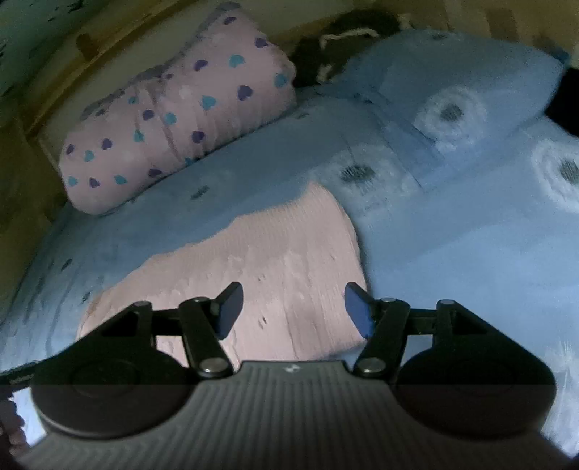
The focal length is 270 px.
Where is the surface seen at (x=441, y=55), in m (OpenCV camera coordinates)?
(0.325, -0.376, 0.432)

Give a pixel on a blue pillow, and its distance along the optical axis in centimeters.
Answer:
(467, 90), 30.9 centimeters

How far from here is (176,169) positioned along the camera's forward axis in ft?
2.534

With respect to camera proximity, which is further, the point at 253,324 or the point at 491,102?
the point at 491,102

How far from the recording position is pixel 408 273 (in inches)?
8.98

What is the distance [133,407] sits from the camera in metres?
0.037

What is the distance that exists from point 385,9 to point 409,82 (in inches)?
28.57

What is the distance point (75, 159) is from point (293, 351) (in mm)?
937

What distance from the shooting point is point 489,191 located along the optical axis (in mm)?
242

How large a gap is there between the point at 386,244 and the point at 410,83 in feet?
1.222

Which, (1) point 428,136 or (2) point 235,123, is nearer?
(1) point 428,136

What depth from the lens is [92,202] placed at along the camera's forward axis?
2.456 feet

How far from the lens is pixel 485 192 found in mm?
244

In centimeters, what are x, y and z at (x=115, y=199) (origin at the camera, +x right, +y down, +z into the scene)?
(-61.6, -9.3, 77.1)

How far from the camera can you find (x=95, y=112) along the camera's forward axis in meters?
0.706

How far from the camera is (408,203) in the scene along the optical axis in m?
0.291

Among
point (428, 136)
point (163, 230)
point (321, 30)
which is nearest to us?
point (428, 136)

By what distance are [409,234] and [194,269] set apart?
0.284m
